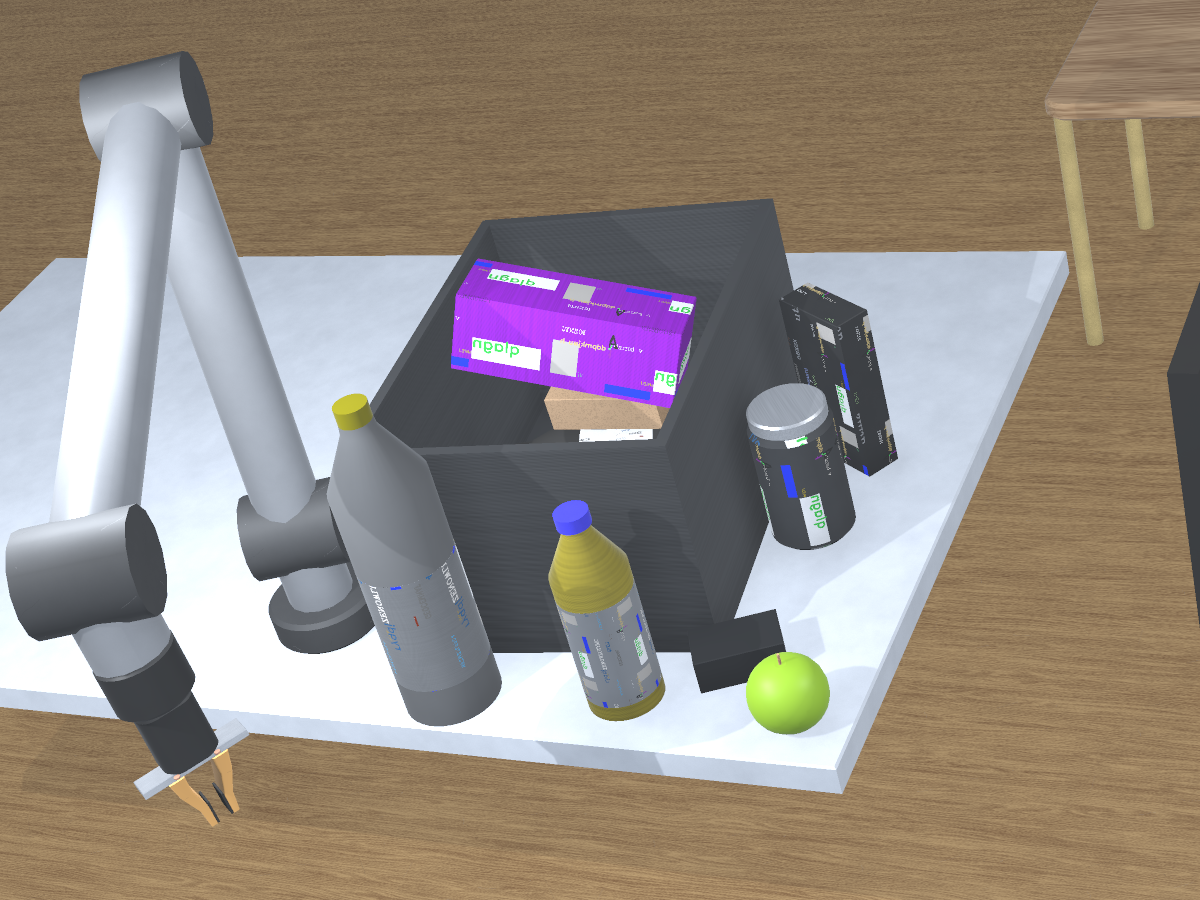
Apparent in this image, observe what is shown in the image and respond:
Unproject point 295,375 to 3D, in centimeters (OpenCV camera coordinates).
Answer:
(-34.0, -8.3, 258.9)

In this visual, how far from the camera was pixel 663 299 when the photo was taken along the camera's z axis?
2069 mm

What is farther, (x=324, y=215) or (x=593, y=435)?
(x=324, y=215)

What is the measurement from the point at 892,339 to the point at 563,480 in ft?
1.788

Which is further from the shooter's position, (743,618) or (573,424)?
(573,424)

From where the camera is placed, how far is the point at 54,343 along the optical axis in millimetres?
2799

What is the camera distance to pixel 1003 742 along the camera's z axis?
317.6 centimetres

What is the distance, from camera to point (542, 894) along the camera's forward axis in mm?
3150

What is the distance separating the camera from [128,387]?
1700mm

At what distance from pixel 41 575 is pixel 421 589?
41.9 cm

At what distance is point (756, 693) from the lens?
6.122ft

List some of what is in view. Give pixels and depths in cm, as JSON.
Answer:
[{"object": "bottle", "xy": [603, 619], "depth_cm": 189.8}]

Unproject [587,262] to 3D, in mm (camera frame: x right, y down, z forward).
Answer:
(-12, -184, 2279)

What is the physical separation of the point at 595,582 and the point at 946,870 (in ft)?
4.221

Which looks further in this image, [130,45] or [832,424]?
[130,45]

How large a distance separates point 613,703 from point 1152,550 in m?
1.696

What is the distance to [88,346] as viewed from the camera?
1.722m

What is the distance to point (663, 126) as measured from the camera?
5.023 metres
